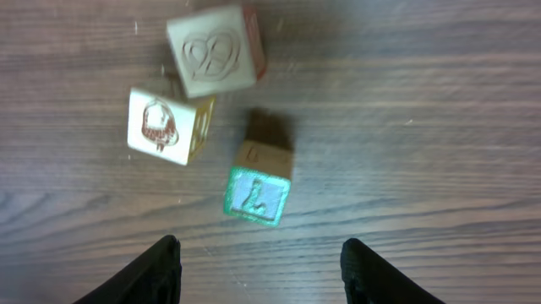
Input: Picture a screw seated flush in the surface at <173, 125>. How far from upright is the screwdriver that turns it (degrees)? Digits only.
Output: 1
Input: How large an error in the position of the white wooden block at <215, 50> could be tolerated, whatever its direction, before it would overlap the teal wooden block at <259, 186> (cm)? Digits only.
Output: 3.3
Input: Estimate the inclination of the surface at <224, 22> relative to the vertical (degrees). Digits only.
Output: 87
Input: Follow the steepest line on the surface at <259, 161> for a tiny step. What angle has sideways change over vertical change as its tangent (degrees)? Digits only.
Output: 1
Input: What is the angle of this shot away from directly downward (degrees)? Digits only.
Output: 27
